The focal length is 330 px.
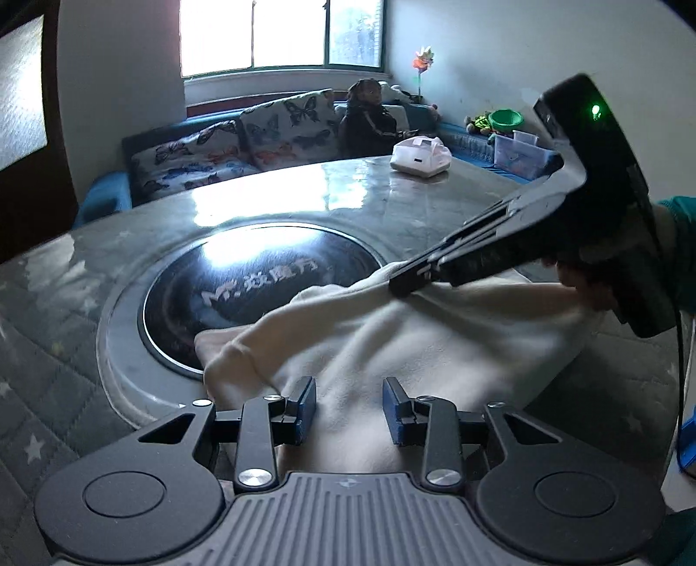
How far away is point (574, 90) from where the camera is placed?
10.1 cm

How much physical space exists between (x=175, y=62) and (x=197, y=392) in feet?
6.64

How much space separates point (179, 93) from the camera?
138.1 cm

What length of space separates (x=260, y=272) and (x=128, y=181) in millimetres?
1487

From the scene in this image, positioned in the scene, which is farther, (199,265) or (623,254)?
(199,265)

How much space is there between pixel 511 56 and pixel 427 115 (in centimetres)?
90.2

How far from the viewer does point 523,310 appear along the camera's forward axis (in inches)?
7.18

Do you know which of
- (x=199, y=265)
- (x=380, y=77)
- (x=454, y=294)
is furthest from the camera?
(x=380, y=77)

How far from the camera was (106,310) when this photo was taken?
0.24 meters

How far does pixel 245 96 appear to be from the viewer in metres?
1.87

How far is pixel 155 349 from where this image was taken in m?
0.22

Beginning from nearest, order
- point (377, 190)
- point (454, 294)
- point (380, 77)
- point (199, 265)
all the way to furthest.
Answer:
1. point (454, 294)
2. point (199, 265)
3. point (377, 190)
4. point (380, 77)

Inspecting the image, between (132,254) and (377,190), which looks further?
(377,190)

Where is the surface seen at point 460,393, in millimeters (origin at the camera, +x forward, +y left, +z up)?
(151, -55, -44)

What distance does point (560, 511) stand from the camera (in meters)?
0.04

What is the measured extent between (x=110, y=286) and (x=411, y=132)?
241.2 cm

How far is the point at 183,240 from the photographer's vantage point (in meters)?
0.35

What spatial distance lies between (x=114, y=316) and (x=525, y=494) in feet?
1.03

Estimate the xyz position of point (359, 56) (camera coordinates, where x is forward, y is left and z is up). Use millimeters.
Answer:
(2489, -97, 2465)

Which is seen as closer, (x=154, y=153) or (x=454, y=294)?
(x=454, y=294)

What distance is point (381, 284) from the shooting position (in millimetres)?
229

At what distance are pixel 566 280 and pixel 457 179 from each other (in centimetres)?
45.6

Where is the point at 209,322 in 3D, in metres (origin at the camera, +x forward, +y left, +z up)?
(0.243, 0.114, -0.013)
